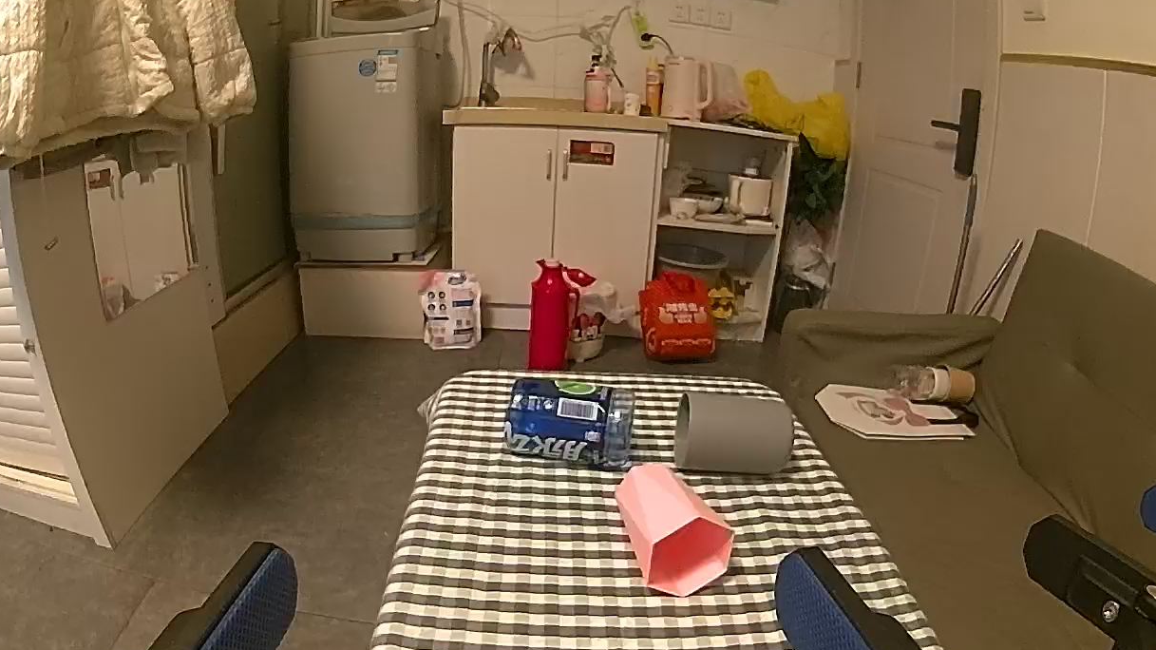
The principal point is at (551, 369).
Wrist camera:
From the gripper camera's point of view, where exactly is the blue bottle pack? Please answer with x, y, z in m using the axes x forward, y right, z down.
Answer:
(0.503, 0.032, 0.034)
